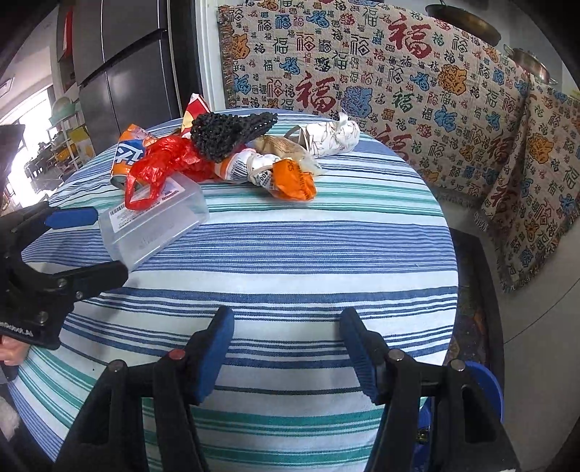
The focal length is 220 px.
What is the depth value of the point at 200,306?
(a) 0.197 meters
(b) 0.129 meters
(b)

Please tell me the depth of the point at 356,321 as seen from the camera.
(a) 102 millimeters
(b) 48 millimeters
(a)

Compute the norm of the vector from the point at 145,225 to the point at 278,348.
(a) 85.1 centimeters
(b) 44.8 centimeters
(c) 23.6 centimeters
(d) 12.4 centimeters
(d)

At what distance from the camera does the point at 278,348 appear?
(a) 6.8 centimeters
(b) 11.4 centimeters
(b)

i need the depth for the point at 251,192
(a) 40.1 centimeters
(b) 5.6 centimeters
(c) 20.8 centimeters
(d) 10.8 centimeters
(c)

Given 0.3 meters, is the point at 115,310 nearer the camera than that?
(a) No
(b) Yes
(b)

